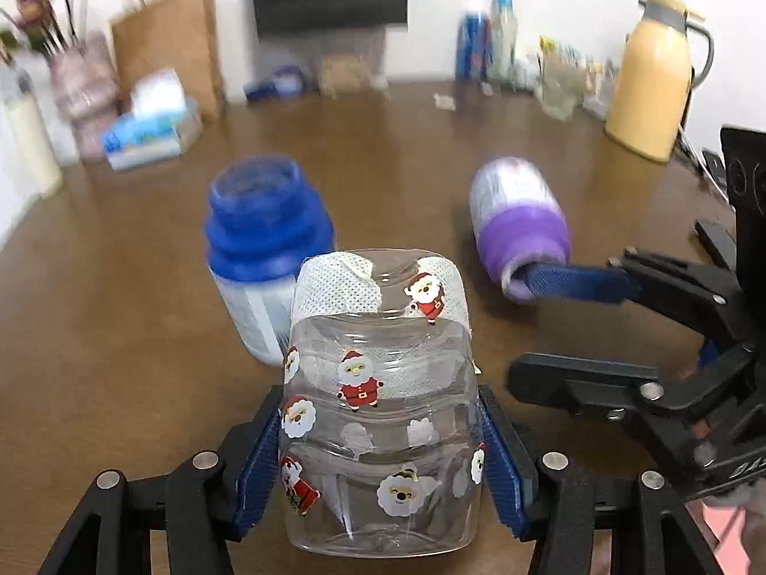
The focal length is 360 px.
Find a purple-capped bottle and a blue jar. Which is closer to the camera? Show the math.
Purple-capped bottle: at (517, 220), depth ≈ 19.2 cm
Blue jar: at (268, 220), depth ≈ 13.3 cm
Depths: 13.3 < 19.2
Answer: blue jar
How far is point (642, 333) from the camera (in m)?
0.205
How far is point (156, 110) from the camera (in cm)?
40.0
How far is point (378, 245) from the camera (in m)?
0.263
